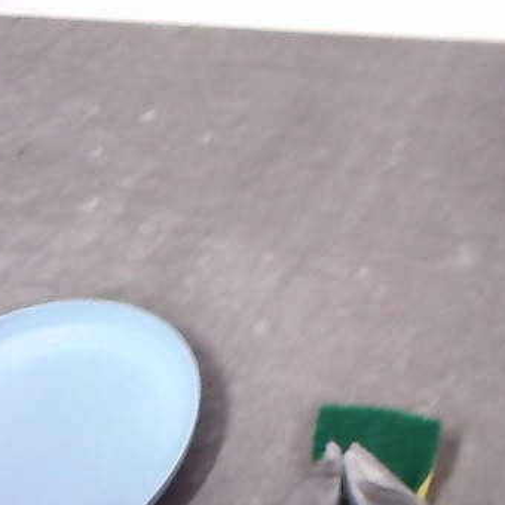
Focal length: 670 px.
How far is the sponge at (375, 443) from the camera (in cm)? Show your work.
Actual size ≈ 6.5 cm
Opposite edges: (316, 429), (435, 459)
Apparent size = √((435 - 316)² + (459 - 429)²) = 123 px
Depth = focal length × actual size / apparent size = 670 × 6.5 / 123 = 35.4 cm
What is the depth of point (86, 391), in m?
0.428
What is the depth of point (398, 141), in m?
0.607
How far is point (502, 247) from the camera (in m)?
0.496
